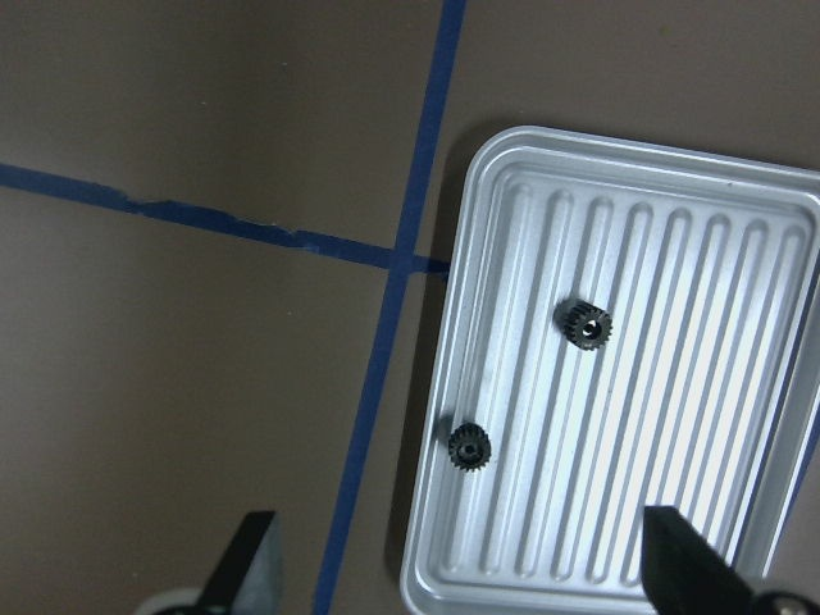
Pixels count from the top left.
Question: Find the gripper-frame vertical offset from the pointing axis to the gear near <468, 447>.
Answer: 3.0 cm down.

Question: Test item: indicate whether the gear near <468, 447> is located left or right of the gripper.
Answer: Right.

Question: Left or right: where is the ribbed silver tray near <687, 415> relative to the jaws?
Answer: Right.

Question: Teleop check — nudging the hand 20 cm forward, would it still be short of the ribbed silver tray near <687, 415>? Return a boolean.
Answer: False

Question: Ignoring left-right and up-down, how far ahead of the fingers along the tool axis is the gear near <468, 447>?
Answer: About 14.1 cm.

